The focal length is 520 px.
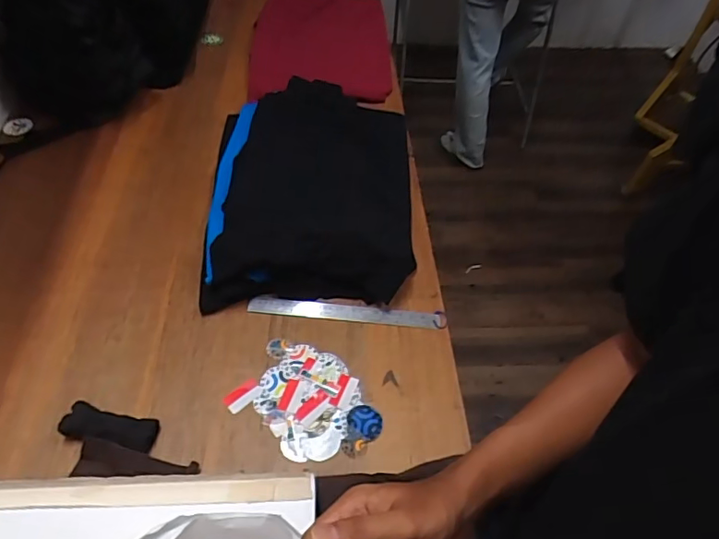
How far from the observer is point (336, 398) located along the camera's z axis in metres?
0.793

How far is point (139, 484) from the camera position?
0.552m

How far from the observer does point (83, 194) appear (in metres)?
1.028

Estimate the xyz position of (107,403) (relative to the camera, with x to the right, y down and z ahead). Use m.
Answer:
(-0.365, 0.195, 0.759)

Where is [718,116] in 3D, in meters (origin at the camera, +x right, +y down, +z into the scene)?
(1.013, -0.431, 1.428)

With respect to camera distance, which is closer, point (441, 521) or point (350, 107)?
point (441, 521)

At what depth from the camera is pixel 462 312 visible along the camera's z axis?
6.050 feet

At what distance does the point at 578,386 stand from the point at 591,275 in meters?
1.718

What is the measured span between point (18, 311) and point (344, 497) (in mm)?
744

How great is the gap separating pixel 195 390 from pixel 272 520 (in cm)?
34.4

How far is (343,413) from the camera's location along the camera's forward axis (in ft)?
2.569

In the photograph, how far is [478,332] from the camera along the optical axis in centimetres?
179.9

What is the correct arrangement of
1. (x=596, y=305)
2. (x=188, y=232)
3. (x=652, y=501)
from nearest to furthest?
1. (x=652, y=501)
2. (x=188, y=232)
3. (x=596, y=305)

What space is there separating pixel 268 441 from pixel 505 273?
1455 millimetres

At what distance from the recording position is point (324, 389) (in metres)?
0.798

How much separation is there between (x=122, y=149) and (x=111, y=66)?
176mm

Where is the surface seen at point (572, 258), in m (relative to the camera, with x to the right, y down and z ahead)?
(0.875, -0.043, 2.092)

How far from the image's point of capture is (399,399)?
0.802 m

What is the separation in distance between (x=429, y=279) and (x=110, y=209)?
0.631 m

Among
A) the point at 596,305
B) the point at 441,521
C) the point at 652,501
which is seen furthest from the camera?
the point at 596,305

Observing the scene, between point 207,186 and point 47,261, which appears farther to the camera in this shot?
point 207,186

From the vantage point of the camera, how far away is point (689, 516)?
20.85 inches

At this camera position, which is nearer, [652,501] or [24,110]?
[652,501]
